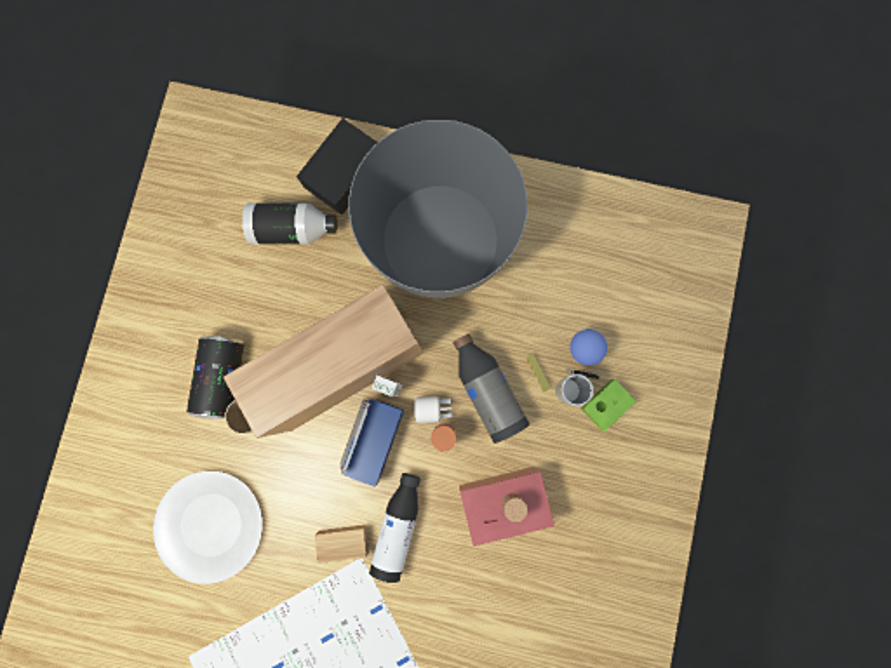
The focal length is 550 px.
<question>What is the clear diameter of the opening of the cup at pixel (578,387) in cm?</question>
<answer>approx. 4 cm</answer>
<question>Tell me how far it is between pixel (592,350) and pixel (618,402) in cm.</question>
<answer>approx. 10 cm</answer>
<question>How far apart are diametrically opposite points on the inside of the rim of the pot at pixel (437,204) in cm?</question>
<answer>approx. 24 cm</answer>
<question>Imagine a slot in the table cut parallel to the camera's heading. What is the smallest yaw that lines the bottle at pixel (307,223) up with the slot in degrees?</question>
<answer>approx. 85 degrees</answer>
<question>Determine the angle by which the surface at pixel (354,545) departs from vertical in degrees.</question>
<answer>approx. 89 degrees</answer>
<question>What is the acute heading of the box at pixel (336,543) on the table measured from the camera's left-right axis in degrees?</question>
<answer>approx. 7 degrees</answer>
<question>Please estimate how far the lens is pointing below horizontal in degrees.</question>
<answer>approx. 83 degrees</answer>
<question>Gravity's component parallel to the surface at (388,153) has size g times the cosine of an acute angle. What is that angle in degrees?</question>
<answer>approx. 5 degrees</answer>
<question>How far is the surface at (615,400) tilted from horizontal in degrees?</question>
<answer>approx. 2 degrees</answer>
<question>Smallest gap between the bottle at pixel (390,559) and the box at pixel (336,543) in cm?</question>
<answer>approx. 1 cm</answer>
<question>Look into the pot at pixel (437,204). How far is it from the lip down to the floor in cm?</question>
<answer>approx. 17 cm</answer>
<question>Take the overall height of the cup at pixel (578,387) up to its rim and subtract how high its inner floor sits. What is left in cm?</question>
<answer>approx. 6 cm</answer>
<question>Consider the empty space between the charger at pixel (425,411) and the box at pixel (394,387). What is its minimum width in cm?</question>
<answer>approx. 3 cm</answer>
